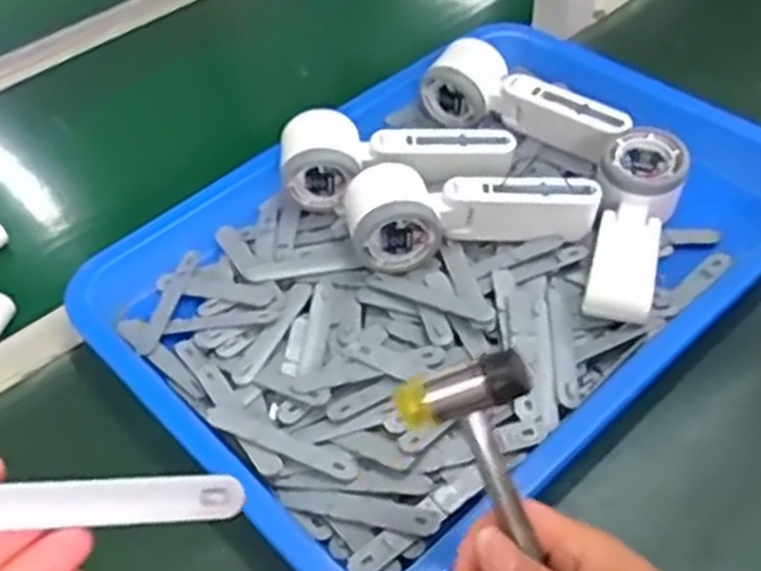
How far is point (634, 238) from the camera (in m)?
0.55
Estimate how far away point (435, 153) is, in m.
0.60
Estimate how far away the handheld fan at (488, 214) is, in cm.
58.6
